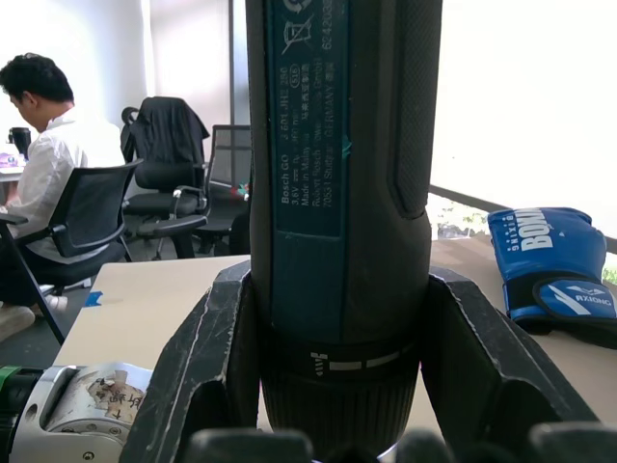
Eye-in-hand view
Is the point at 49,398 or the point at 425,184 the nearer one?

The point at 425,184

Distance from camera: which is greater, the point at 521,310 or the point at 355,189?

The point at 521,310

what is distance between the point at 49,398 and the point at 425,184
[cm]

About 22.5 centimetres

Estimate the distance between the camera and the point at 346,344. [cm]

About 7.1 centimetres

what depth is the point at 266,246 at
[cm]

About 7.0 centimetres

